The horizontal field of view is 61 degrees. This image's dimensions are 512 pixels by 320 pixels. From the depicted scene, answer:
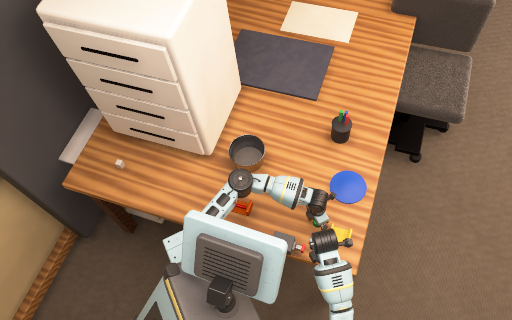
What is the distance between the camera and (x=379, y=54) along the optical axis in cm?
234.2

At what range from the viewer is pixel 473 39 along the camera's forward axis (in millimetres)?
2460

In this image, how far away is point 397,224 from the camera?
2.630 metres

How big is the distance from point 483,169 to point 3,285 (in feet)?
9.565

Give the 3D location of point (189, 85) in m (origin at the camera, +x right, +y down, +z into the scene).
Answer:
(-0.255, -0.286, 1.657)

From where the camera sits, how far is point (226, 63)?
1980 mm

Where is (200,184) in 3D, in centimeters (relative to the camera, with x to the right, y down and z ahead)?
(-26.2, 11.6, 204.0)

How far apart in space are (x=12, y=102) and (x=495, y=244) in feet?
8.713

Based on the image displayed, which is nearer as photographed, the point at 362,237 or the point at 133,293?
the point at 362,237

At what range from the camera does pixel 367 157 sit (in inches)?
80.22

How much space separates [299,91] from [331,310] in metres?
1.234

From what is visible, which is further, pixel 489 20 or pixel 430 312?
pixel 489 20

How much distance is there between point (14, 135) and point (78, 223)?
80.9 cm

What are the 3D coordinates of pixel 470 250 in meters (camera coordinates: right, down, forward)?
(1.251, 0.528, 2.517)

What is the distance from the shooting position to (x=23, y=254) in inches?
94.93

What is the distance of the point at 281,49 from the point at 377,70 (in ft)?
1.746

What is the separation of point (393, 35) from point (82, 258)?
2280mm

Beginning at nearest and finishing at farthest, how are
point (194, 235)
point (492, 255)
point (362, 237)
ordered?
point (194, 235) < point (362, 237) < point (492, 255)

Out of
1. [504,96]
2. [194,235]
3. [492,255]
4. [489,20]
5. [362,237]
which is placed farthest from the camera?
[489,20]

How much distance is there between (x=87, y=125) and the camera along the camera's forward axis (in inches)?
93.30

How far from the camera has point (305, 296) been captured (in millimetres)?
2465

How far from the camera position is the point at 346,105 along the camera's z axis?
7.199ft

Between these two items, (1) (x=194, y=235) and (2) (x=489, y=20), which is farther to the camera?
(2) (x=489, y=20)
